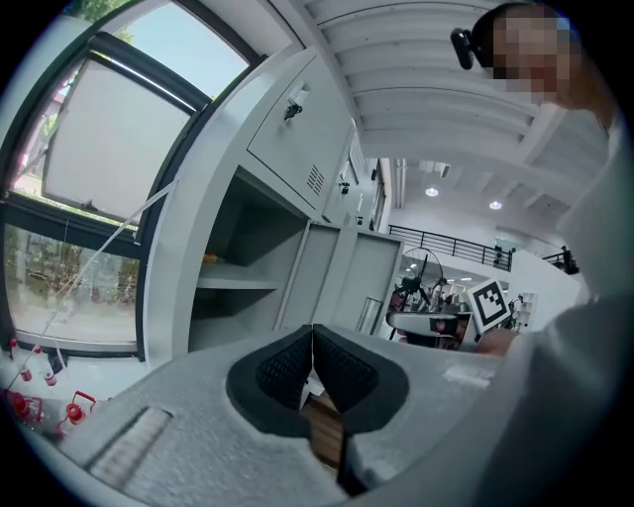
Query: Is the spot at pixel (x=187, y=197) more than 0.1 meters from where the picture was taken?
1) Yes 2) No
Result: 1
Query: What depth does the camera see the spot at pixel (x=217, y=337) at?
1) 0.382 meters 2) 3.744 meters 3) 0.818 meters 4) 1.750 meters
Result: 1
Query: I need to know if the spot at pixel (x=330, y=190) is closer than 0.35 meters to the camera.
1) Yes 2) No
Result: 2
Query: Taking 0.08 meters as the threshold, is the spot at pixel (x=186, y=333) beyond it from the camera?
1) Yes 2) No
Result: 1
Query: Please tell me the depth of the spot at pixel (x=365, y=179) as seen from the camera.
1) 0.223 meters 2) 0.758 meters 3) 0.411 meters 4) 1.399 meters
Result: 2
Query: How far does the camera sit from the spot at pixel (x=259, y=219)?
1) 0.213 meters 2) 0.550 meters 3) 0.342 meters
Result: 2
Query: distance the spot at pixel (x=259, y=219) and the spot at pixel (x=186, y=333)
1) 0.450 meters 2) 1.000 meters 3) 0.671 meters
Result: 1
